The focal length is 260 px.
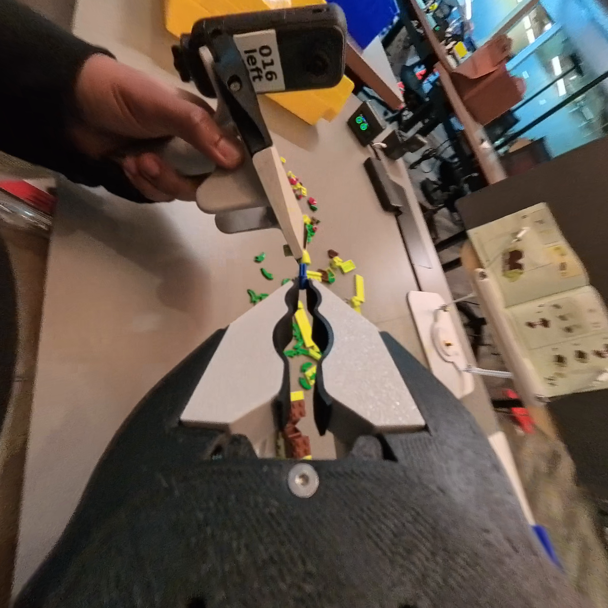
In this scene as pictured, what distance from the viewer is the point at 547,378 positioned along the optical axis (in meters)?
0.366

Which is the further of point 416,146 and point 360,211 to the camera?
point 416,146

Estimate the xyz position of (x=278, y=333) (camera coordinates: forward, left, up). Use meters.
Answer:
(0.096, 0.010, -0.011)

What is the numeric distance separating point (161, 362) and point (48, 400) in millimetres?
68

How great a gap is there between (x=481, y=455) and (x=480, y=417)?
62.2 centimetres

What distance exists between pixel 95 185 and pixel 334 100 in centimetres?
43.5

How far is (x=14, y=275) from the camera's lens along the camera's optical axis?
174 millimetres

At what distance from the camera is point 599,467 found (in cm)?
33.7

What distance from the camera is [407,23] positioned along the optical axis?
2.054 meters

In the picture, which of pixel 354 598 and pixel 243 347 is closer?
pixel 354 598

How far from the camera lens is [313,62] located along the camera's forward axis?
0.626 ft

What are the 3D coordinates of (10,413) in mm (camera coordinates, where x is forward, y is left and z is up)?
(158, 182, -68)

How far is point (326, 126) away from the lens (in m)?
0.545

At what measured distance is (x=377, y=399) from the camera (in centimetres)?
7.0

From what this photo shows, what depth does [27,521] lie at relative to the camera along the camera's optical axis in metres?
0.146

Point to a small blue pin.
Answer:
[301,275]

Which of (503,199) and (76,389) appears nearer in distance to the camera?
(76,389)

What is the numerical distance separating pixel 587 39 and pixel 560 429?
22.693 ft
